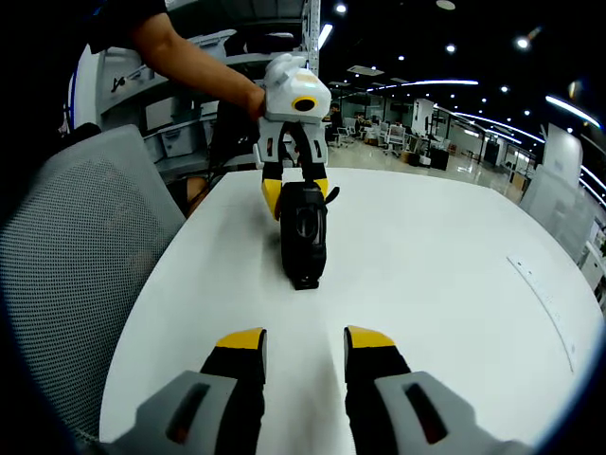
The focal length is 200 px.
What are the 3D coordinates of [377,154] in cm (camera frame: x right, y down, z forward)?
(170.4, -194.1, 434.4)

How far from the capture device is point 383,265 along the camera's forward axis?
22.9 centimetres

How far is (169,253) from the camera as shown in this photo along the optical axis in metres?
0.234

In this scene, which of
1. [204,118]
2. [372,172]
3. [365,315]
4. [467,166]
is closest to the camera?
[365,315]

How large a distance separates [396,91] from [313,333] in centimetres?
683.9

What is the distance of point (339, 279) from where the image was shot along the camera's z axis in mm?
211

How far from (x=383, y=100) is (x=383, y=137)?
170.5 cm

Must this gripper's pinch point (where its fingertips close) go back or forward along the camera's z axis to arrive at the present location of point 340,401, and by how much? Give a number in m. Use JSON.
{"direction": "back", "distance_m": 0.020}

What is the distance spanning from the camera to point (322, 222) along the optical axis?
192 mm

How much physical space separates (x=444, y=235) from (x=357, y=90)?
6480 millimetres

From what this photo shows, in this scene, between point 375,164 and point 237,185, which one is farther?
point 375,164

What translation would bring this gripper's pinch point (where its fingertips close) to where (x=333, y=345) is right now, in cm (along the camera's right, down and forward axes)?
(1.8, 3.0, 2.1)

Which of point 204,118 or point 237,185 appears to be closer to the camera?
point 237,185

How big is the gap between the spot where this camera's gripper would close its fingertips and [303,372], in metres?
0.043

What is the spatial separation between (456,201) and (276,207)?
0.485 meters

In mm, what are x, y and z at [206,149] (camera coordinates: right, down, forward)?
(-697, -597, 1189)

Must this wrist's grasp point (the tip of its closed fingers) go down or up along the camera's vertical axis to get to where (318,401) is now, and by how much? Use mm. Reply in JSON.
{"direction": "down", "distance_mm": 57}

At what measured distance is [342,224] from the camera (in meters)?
0.306

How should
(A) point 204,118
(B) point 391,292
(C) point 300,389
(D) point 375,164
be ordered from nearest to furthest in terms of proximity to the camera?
1. (C) point 300,389
2. (B) point 391,292
3. (A) point 204,118
4. (D) point 375,164

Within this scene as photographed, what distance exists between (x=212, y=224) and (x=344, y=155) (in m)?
4.080

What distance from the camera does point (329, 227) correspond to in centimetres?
29.7

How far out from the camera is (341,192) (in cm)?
41.1

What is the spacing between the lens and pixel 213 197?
1.272 ft

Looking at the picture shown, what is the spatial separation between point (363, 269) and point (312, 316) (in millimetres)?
86

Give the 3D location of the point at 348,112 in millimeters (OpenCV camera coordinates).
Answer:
(1280, -3695, 5158)

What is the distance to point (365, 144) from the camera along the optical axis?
4.995 meters

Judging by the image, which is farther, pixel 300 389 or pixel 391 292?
pixel 391 292
